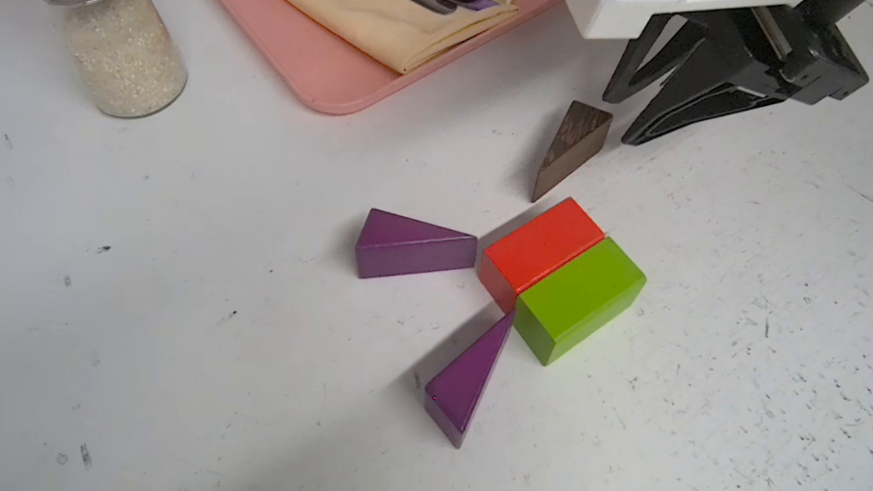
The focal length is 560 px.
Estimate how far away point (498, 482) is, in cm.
26.1
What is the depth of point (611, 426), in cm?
27.5
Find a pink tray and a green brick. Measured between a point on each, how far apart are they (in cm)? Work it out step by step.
Pink tray: pixel (336, 77), depth ~ 38.2 cm
Green brick: pixel (596, 286), depth ~ 27.9 cm
Difference across the image ~ 19.7 cm
Depth difference = 38.2 - 27.9 = 10.3 cm
Straight-line distance = sqrt(difference across the image**2 + depth difference**2) = sqrt(19.7**2 + 10.3**2) = 22.2 cm
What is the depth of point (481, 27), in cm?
39.0
